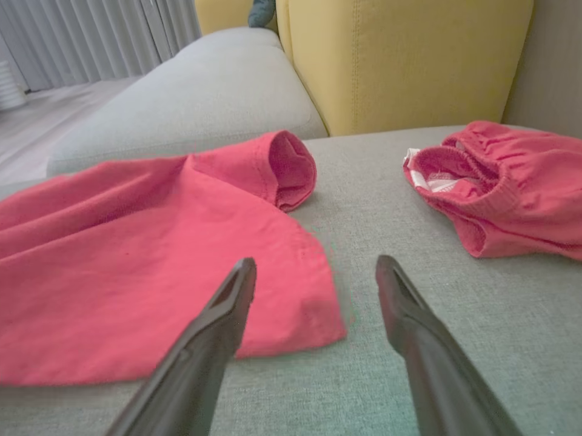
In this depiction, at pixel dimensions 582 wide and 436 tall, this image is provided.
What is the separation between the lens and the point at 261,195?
0.241m

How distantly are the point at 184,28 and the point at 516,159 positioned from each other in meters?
3.877

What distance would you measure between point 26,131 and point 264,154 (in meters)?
2.628

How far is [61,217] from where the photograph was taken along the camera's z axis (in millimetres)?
211

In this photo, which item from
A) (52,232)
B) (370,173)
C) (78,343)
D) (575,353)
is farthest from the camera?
(370,173)

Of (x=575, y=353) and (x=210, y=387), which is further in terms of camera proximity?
(x=575, y=353)

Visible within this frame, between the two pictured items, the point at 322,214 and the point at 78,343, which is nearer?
the point at 78,343

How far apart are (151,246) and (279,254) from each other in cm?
9.3

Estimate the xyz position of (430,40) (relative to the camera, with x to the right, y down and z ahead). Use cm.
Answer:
(20.9, -26.7, 45.0)

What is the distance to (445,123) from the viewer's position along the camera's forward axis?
52.3cm

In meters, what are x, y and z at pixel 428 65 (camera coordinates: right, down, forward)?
(0.216, -0.240, 0.470)

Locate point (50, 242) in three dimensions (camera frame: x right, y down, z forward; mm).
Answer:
(-152, 16, 195)

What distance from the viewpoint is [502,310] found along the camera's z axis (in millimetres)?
157

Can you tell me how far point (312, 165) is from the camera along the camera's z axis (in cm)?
24.4

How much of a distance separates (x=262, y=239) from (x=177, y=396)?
141 mm

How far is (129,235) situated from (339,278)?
15.0cm

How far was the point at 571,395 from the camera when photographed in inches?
4.70

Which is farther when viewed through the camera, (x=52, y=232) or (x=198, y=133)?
(x=198, y=133)

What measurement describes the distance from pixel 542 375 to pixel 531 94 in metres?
0.528

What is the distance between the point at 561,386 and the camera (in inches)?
4.86

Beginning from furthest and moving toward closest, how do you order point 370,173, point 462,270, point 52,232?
point 370,173 > point 52,232 > point 462,270

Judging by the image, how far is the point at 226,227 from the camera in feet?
0.707

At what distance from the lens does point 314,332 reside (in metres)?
0.151
